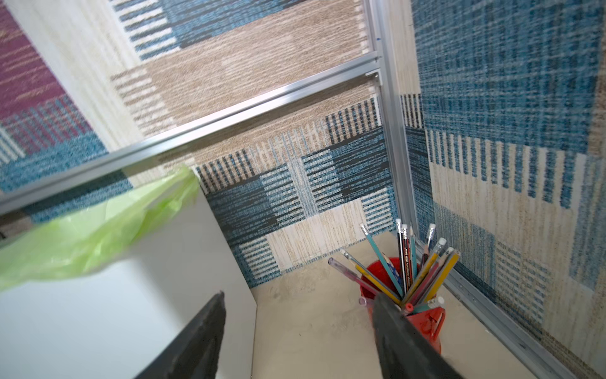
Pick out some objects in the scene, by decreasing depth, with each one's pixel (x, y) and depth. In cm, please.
- pencil: [407, 276]; 27.5 cm
- red pencil cup: [429, 323]; 25.5 cm
- pencil: [426, 267]; 24.4 cm
- pencil: [434, 272]; 23.8 cm
- pencil: [454, 257]; 23.6 cm
- pencil: [432, 303]; 23.4 cm

